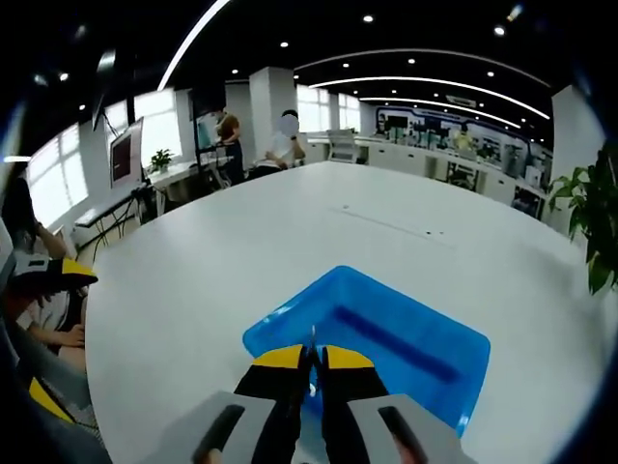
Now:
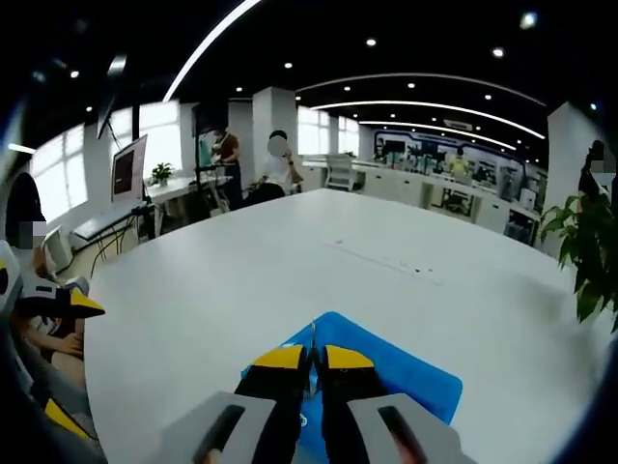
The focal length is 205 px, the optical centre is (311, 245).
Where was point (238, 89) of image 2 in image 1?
[234, 71]
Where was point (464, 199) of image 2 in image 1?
[469, 175]
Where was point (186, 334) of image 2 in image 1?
[188, 305]
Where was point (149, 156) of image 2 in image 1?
[146, 143]
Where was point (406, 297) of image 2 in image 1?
[418, 258]
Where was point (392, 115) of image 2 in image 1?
[393, 91]
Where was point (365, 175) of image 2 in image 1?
[368, 149]
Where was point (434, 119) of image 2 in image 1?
[436, 95]
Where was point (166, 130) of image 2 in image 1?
[163, 118]
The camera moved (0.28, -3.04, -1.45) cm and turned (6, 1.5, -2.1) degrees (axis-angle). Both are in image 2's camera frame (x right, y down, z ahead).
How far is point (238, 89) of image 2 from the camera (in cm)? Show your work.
In image 1: (234, 71)
Lens distortion: too large to triangulate
Depth ≈ 293.9 cm
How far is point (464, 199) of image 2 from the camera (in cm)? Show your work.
In image 1: (469, 175)
Lens distortion: too large to triangulate
Depth ≈ 333.4 cm
